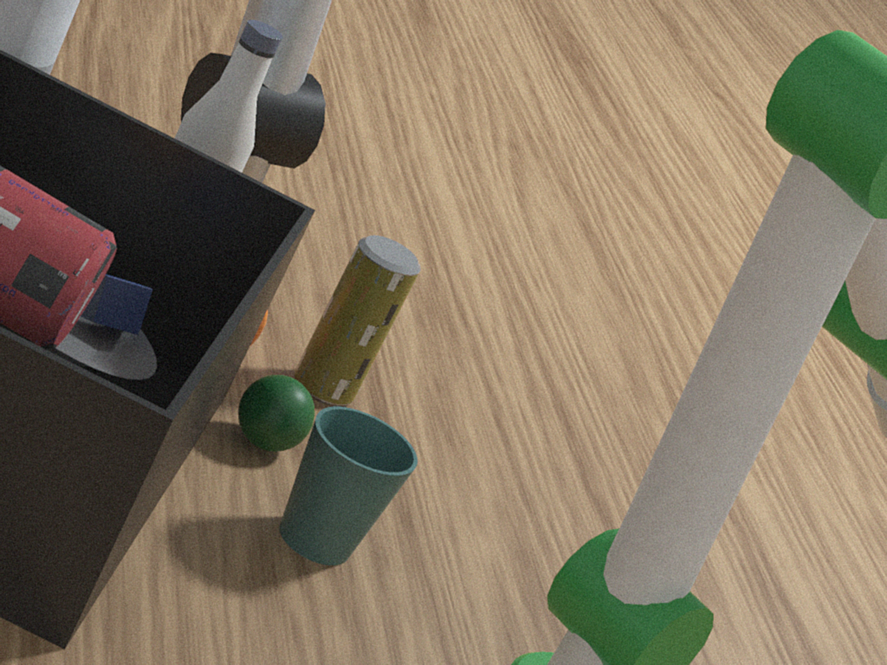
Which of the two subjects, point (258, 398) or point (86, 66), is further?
point (86, 66)

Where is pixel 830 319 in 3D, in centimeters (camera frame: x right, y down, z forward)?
(25.9, -0.8, 135.2)

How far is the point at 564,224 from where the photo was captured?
2215 mm

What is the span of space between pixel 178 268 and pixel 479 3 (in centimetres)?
142.0

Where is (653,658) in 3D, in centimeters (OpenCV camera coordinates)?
(13.2, 20.5, 127.1)

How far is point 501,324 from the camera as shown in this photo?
1901 millimetres

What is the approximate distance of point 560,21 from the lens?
295.5 cm

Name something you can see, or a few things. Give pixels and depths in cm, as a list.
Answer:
- ball (275, 413): 146.6 cm
- can (357, 319): 156.8 cm

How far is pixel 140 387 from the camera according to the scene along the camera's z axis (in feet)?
4.888

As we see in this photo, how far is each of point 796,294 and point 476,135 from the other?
1.229 meters

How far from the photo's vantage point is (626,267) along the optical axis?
2187 millimetres

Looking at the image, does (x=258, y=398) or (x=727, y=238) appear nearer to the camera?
(x=258, y=398)

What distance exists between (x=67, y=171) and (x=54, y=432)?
392 mm

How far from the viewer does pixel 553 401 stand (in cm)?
180.6

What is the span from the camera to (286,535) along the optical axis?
4.599ft

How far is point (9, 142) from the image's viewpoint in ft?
4.874

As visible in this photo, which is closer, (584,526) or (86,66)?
(584,526)

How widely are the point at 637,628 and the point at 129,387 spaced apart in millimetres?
441
